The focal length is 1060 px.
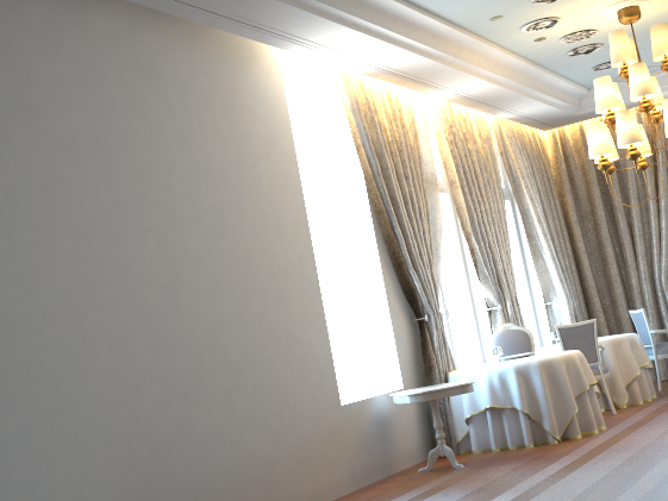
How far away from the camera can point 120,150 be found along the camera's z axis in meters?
7.61

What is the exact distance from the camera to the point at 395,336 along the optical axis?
1103 cm

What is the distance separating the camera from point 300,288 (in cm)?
951

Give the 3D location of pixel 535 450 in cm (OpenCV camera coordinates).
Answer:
(193, 192, 1035)

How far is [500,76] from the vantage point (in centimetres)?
1267

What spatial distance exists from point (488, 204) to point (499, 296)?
48.4 inches

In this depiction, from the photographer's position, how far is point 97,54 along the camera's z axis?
7.59 m

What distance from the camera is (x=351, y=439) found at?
977cm

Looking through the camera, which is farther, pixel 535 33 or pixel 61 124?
pixel 535 33

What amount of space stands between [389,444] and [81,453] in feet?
14.3

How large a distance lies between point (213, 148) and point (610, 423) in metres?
5.59

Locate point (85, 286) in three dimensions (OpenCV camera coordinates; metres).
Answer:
(-1.66, 0.24, 6.99)

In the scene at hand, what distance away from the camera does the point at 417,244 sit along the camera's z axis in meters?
11.5

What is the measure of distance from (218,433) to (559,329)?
5713 mm

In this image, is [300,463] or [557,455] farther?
[557,455]

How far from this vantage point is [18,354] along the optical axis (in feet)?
20.8

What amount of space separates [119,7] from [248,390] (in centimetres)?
317

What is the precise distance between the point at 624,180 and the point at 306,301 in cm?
845

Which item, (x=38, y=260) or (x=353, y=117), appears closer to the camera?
(x=38, y=260)

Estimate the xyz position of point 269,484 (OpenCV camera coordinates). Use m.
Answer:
(-0.51, 1.86, 8.45)

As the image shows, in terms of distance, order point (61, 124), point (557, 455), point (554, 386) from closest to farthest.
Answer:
1. point (61, 124)
2. point (557, 455)
3. point (554, 386)

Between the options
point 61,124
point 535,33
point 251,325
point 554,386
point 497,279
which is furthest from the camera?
point 497,279

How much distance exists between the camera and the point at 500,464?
974 cm
